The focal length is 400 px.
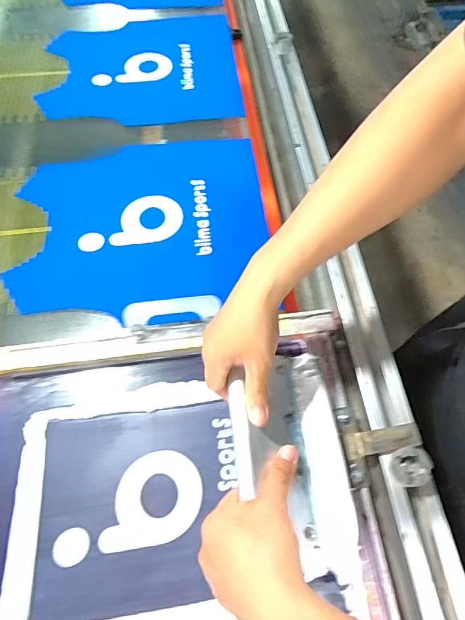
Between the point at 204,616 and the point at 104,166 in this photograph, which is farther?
the point at 104,166

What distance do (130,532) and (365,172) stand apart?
1.437 ft

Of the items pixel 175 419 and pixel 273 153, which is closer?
pixel 175 419

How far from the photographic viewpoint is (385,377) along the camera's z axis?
486 millimetres

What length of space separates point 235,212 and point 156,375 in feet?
0.913

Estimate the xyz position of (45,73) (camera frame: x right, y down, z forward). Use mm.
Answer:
(-367, -464, 767)

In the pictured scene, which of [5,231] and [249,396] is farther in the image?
[5,231]

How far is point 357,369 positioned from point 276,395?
0.117 meters

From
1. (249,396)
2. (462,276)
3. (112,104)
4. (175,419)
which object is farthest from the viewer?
(462,276)

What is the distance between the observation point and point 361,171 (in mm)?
313

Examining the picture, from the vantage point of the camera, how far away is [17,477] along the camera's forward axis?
0.487m

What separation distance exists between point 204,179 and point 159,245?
143mm

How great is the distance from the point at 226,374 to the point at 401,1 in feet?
8.285

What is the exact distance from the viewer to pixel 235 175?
2.121 feet

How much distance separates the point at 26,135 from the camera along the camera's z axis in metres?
0.706

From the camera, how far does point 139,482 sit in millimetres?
476

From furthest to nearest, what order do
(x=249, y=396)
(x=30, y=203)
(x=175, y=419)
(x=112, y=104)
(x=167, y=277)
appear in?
(x=112, y=104)
(x=30, y=203)
(x=167, y=277)
(x=175, y=419)
(x=249, y=396)

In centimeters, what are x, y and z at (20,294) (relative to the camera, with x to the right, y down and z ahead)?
(-29.7, -2.4, 57.8)

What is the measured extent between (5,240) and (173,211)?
0.255 m

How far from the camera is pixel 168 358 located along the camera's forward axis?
52.8cm

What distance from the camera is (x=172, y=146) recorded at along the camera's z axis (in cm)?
68.1

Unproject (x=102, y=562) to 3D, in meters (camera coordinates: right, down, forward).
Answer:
(-0.134, 0.262, 0.446)

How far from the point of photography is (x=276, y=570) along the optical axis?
308mm
